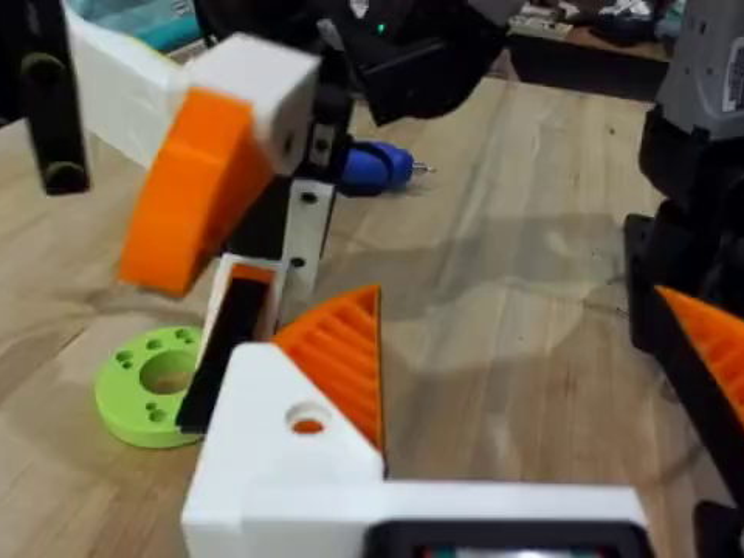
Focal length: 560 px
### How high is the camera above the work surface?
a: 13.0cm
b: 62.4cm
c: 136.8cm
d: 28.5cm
d

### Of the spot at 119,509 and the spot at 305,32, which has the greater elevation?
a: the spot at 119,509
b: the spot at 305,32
b

